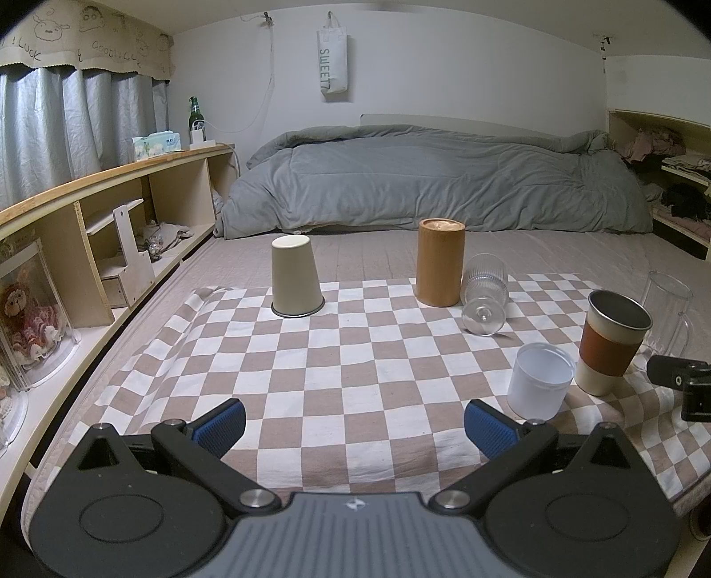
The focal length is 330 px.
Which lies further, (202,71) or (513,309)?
(202,71)

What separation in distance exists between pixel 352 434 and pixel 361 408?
0.035 m

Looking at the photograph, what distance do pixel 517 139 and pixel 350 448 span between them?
1519 mm

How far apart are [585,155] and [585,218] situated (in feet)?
1.719

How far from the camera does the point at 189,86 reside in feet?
3.516

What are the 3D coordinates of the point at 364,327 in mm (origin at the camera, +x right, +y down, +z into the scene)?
(14, 3, 455)

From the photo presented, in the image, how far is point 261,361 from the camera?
39.6 centimetres

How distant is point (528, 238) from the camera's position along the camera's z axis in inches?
39.59

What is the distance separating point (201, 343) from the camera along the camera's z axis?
0.427m

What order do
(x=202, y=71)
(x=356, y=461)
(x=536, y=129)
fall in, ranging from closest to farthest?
(x=356, y=461) → (x=202, y=71) → (x=536, y=129)

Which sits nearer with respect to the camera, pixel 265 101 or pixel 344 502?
pixel 344 502

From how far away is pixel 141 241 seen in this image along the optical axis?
82.1 cm

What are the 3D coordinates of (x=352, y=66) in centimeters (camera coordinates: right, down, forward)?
(-0.7, -110.3, 110.9)

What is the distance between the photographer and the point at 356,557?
45 mm

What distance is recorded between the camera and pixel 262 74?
1.093 meters

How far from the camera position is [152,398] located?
0.373m

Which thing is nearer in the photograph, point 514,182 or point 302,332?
point 302,332

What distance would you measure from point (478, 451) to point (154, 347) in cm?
47.6

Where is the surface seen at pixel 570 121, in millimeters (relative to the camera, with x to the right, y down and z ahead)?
(1128, -1058, 1212)

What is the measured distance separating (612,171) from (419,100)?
0.997 meters

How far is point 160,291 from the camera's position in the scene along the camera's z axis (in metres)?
0.709

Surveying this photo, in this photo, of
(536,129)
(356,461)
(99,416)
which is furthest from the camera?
(536,129)

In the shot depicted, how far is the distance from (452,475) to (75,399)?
0.556m
